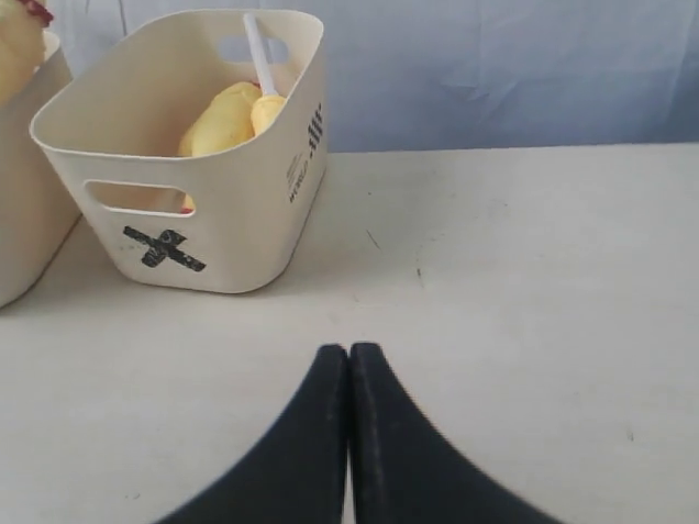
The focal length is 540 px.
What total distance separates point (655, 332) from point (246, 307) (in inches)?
12.05

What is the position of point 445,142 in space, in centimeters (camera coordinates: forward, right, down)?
(70.8, 12.7, -15.8)

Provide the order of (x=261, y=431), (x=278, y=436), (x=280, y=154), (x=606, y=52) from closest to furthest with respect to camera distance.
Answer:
(x=278, y=436) < (x=261, y=431) < (x=280, y=154) < (x=606, y=52)

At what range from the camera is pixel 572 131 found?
678 millimetres

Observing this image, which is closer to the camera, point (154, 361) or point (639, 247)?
point (154, 361)

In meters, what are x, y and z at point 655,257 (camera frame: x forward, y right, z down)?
(0.448, 0.250, -0.004)

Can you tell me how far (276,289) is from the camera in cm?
44.9

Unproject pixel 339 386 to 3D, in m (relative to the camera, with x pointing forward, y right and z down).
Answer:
(0.096, -0.002, 0.022)

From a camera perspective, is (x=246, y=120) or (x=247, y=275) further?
(x=246, y=120)

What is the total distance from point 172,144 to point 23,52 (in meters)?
0.150

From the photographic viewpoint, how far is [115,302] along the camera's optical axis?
44.9 centimetres

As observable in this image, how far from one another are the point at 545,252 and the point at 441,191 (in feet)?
0.386

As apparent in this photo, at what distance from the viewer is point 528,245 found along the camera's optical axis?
46.7cm

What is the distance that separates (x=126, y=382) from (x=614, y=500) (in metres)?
0.323

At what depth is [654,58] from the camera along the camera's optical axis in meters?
0.605

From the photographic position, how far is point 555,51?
610 mm

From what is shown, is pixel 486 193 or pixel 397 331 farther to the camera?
pixel 486 193

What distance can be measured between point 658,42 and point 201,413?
1.966 ft

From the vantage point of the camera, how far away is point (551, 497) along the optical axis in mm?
322

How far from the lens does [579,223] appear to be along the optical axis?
18.98 inches

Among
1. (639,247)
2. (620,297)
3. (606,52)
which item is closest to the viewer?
(620,297)

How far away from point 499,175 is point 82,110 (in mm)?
379

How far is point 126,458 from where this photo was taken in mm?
353
